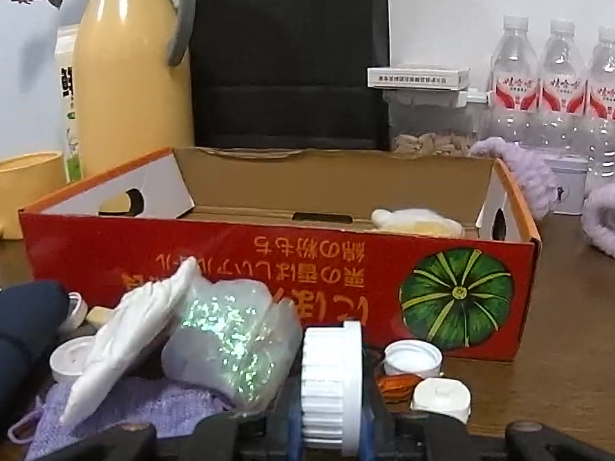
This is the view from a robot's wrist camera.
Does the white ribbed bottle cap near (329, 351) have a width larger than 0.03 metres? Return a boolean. False
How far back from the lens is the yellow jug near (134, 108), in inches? 19.3
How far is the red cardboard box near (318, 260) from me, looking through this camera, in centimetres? 26.4
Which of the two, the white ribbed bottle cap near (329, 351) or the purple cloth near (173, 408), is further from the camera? purple cloth
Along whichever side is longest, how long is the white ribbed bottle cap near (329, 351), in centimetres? 3.0
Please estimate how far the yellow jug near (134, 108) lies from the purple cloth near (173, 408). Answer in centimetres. 38.6
